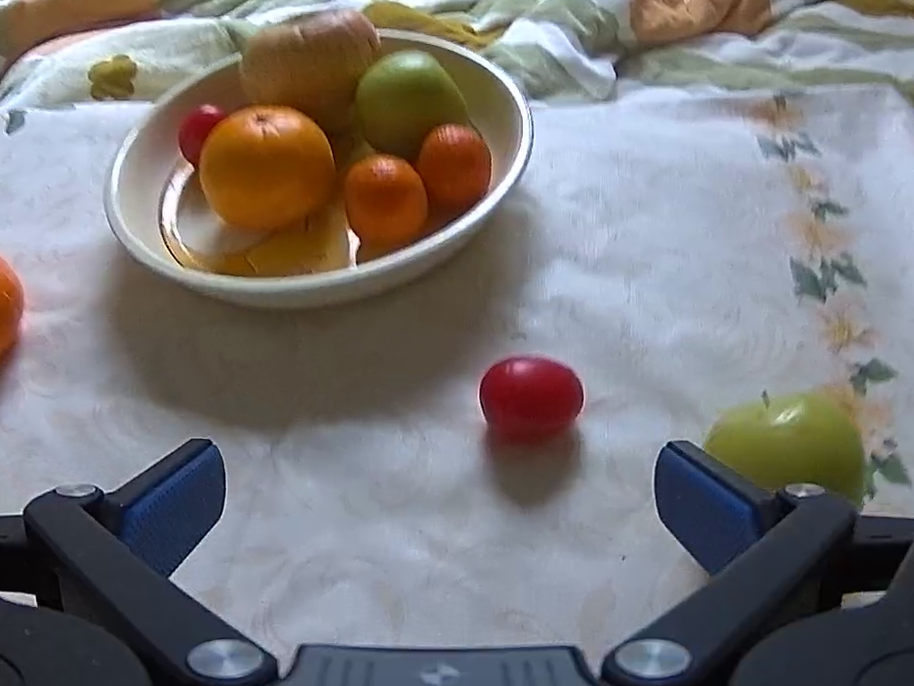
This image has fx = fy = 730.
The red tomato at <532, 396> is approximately 34 millimetres in width.
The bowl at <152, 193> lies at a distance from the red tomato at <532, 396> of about 209 millimetres.
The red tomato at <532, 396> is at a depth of 230 millimetres.
